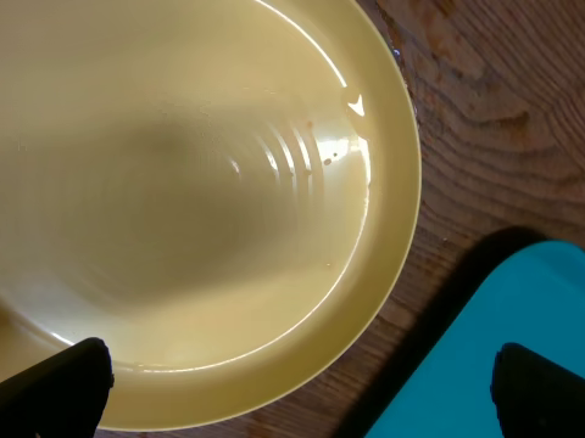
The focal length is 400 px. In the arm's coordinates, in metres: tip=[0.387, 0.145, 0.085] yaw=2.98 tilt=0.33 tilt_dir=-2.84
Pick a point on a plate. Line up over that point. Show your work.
Plate: pixel (166, 162)
Where the gripper would land: (240, 235)
Offset right in the picture ≈ -0.029 m
Offset up in the picture ≈ 0.034 m
Picture right, in the arm's axes = (cos(yaw), sin(yaw)) = (cos(2.98), sin(2.98)) = (-0.987, 0.161)
Picture up, in the arm's axes = (-sin(yaw), cos(yaw)) = (-0.161, -0.987)
Move = offset right × picture right + offset up × picture up = -0.029 × (-0.987, 0.161) + 0.034 × (-0.161, -0.987) = (0.023, -0.038) m
Goal = tip + move = (0.387, 0.145) + (0.023, -0.038) = (0.410, 0.107) m
Distance to move = √(0.023² + (-0.038)²) = 0.044 m
Already lined up (within 0.02 m)? 0.044 ≥ 0.02, so no
